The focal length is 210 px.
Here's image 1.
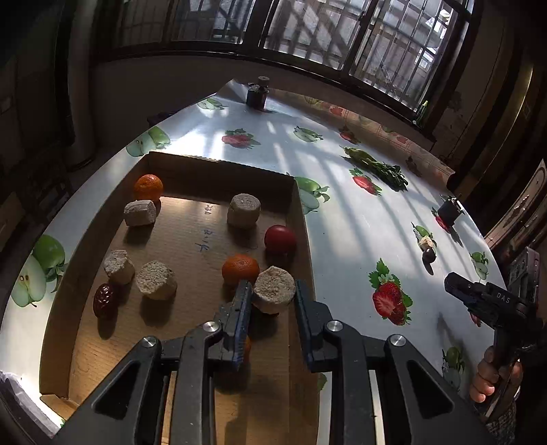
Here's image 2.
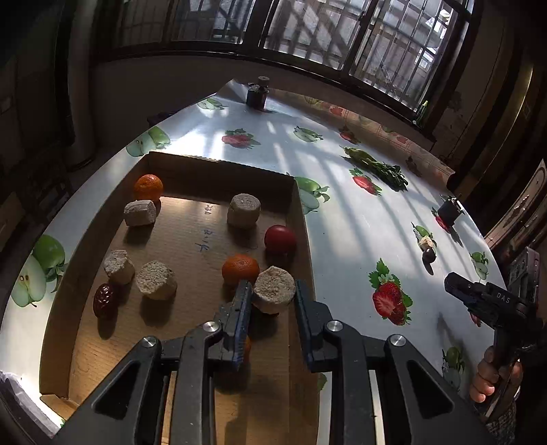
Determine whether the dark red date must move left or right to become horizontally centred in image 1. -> right
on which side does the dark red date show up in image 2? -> left
